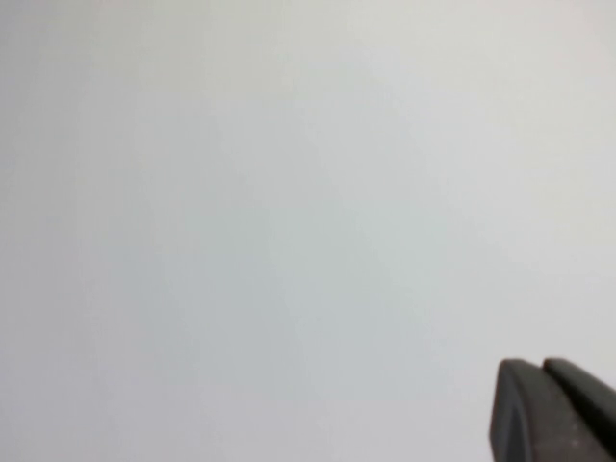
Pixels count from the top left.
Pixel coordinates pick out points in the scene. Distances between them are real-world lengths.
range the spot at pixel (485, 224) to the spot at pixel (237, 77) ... 27 cm
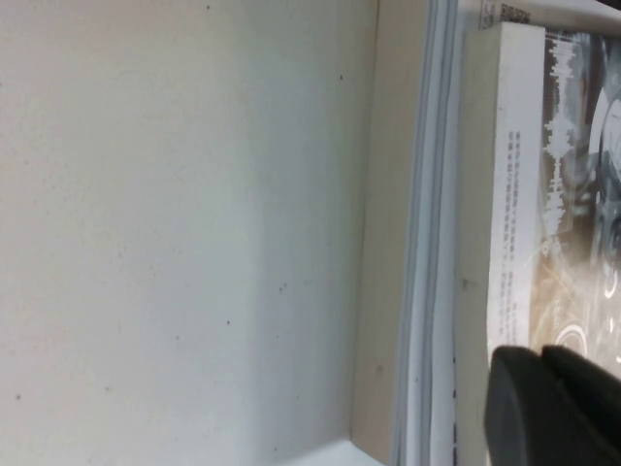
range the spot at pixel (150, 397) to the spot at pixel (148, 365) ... 1 cm
